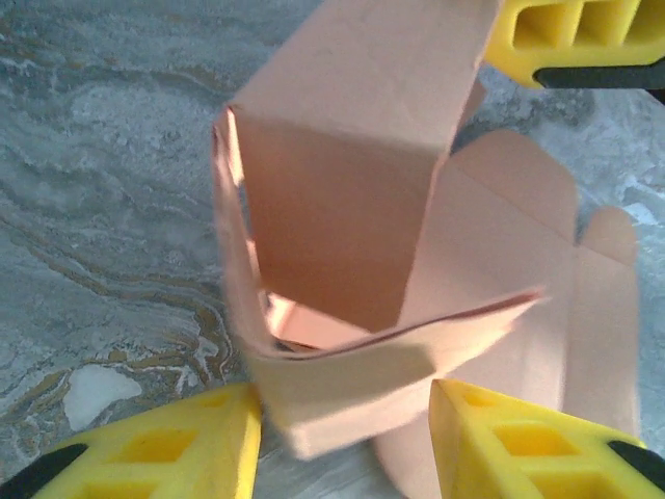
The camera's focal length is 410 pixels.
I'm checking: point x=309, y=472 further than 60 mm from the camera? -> Yep.
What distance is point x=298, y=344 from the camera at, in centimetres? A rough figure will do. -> Close to 16 cm.
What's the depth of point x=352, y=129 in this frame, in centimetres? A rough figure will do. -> It's roughly 6 cm from the lens.
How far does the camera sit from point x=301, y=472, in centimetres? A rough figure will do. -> Roughly 14 cm from the viewpoint.
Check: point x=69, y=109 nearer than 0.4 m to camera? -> Yep.
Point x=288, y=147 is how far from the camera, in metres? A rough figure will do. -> Its depth is about 0.07 m.
